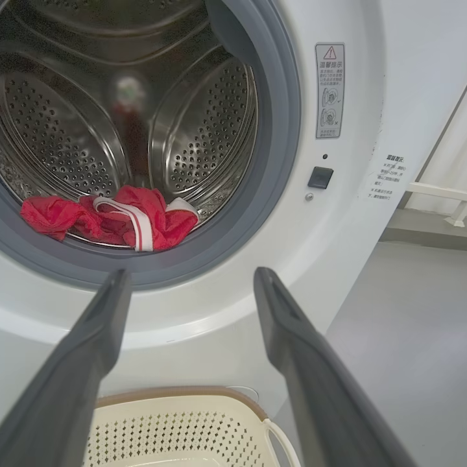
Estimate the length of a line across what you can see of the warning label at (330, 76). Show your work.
Physical size ~ 8.4 cm
Edge pixels: (330, 43), (330, 138)
Size in pixels = 138 - 43 = 95 px
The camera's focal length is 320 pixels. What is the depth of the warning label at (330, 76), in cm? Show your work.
Distance from the camera = focal length * physical size / size in pixels = 320 * 8.4 / 95 = 28.3 cm
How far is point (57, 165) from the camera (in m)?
0.66
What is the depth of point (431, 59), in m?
0.27
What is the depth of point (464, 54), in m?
0.27
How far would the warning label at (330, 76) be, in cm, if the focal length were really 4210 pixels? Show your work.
Distance from the camera = focal length * physical size / size in pixels = 4210 * 8.4 / 95 = 372.3 cm
